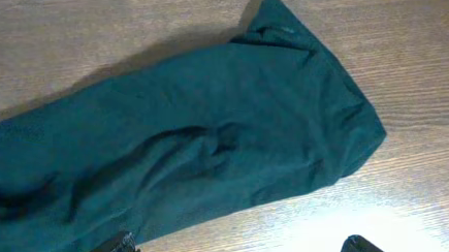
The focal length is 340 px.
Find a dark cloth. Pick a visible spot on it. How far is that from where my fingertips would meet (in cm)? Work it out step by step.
Where the fingertips would meet: pixel (238, 251), depth ≈ 9.5 cm
Dark cloth: pixel (206, 135), depth ≈ 28.4 cm
Forward = object depth - fingertip depth = 28.4 - 9.5 = 18.9 cm
Right of the fingertips ≈ -2.7 cm
Down from the fingertips ≈ -2.8 cm
Distance = sqrt(forward^2 + right^2 + down^2) = sqrt(18.9^2 + (-2.7)^2 + (-2.8)^2) = 19.3 cm
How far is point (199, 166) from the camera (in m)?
0.279
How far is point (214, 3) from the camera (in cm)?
31.5
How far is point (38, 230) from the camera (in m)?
0.243
